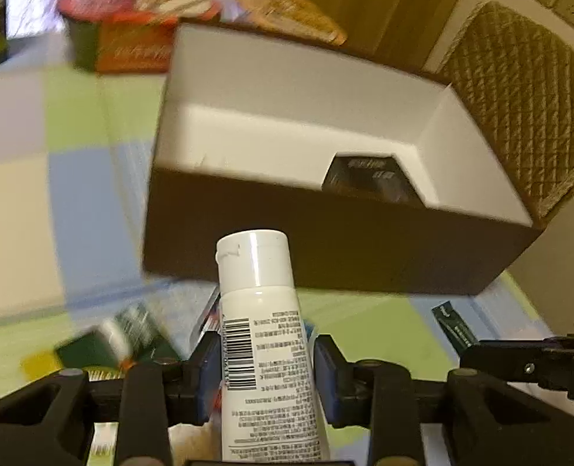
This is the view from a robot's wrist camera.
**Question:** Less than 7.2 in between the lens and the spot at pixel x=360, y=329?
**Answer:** No

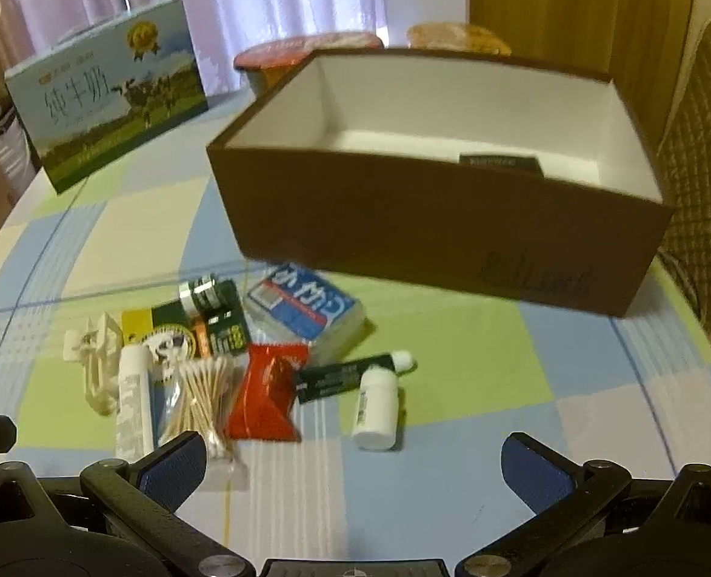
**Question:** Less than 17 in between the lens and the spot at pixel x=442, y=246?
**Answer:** Yes

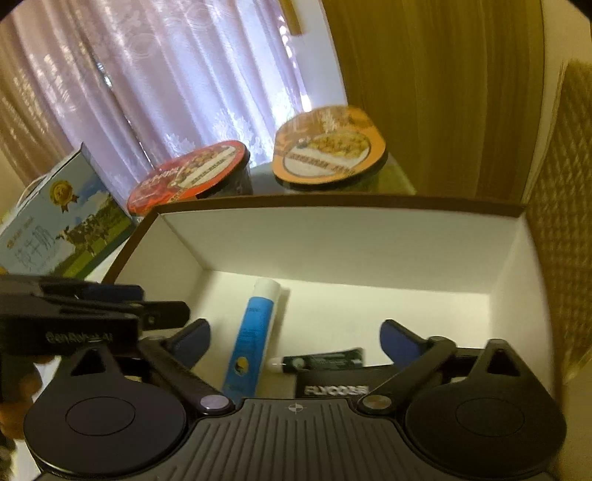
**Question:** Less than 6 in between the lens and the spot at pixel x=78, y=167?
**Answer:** No

